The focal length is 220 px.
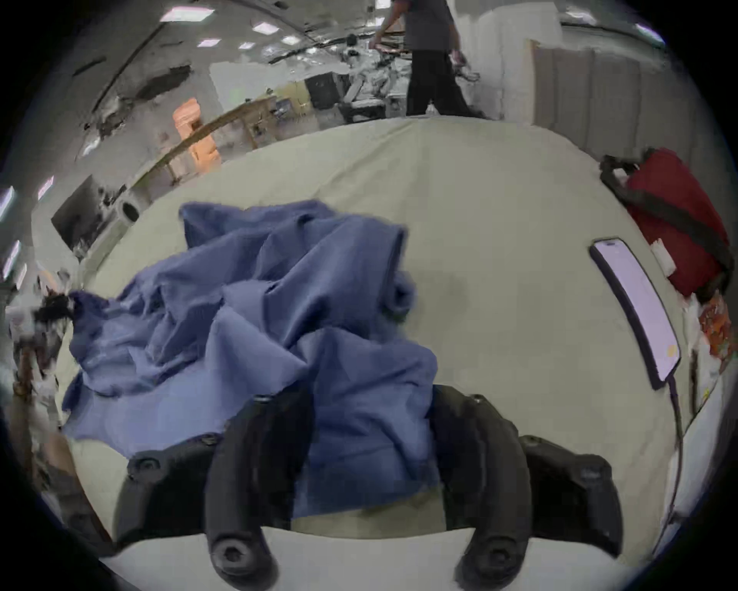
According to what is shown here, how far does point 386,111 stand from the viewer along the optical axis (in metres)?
2.519

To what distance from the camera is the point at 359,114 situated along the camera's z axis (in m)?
2.502

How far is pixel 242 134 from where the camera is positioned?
176.80 inches

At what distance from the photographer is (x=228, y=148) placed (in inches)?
186.24

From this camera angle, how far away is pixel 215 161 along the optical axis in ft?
14.959

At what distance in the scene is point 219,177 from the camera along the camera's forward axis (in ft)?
1.747

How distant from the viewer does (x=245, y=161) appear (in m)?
0.581
